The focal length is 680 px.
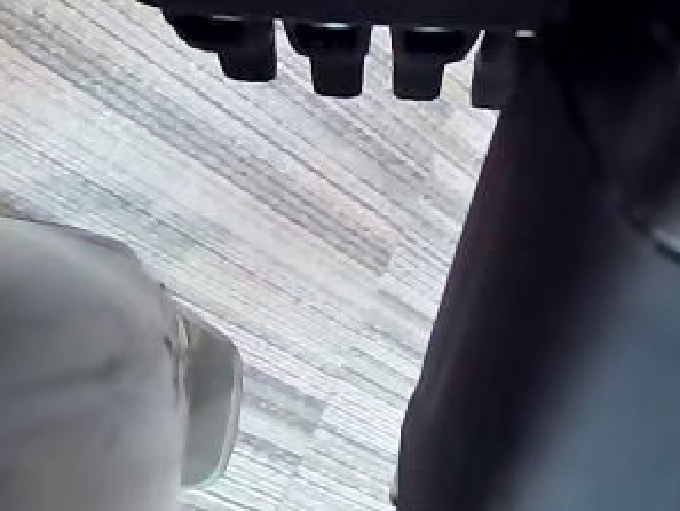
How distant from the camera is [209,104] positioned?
0.439m

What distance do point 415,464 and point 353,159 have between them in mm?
434

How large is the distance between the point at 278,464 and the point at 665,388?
0.444 meters

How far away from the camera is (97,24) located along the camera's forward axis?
0.411m

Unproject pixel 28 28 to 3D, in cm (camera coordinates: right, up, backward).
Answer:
(-17.7, 13.0, -39.7)

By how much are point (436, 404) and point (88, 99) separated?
401mm

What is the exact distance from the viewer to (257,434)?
45.5cm

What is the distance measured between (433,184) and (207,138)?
175 mm

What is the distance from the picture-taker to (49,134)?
1.319 ft

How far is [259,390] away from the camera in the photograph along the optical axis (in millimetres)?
455

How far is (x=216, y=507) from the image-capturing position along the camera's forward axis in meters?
0.444

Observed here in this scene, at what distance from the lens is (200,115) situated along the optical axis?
1.435 feet

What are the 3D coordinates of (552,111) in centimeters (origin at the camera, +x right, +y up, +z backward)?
(1.4, 1.0, -4.4)

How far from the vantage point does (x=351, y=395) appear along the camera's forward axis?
48.3 centimetres

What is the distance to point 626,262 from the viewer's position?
38 mm

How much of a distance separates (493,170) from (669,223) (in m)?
0.019

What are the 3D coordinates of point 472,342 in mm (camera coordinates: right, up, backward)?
(10, -6, -49)
